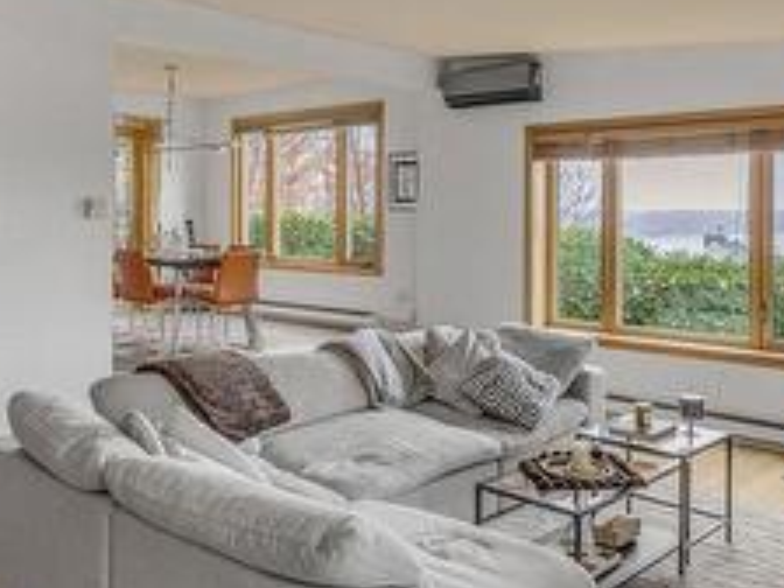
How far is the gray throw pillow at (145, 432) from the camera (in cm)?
289.9
